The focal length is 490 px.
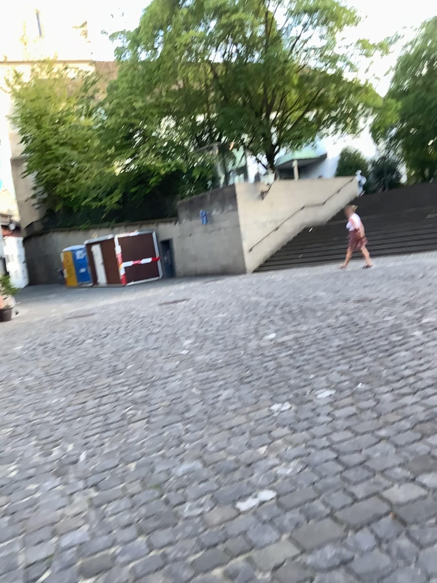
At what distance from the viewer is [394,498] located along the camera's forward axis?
6.95 feet

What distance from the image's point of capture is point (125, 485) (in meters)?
2.64

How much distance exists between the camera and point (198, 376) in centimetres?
452

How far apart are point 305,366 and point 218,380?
766 mm

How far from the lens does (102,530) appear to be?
88.7 inches

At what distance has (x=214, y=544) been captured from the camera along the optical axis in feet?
6.61

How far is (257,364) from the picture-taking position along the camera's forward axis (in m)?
4.57

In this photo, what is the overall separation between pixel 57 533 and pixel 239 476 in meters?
0.92

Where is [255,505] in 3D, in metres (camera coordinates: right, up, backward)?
(0.17, -1.02, -2.25)

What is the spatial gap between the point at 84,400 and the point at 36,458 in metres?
1.08

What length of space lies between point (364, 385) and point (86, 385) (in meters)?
2.69

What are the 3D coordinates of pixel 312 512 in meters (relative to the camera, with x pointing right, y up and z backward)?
(0.41, -0.99, -2.12)

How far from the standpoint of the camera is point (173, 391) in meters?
4.15

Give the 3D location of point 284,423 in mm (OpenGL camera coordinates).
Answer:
(427, -881, -3096)

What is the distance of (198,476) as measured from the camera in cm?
262

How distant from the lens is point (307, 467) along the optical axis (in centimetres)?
251

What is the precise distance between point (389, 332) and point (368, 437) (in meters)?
2.40
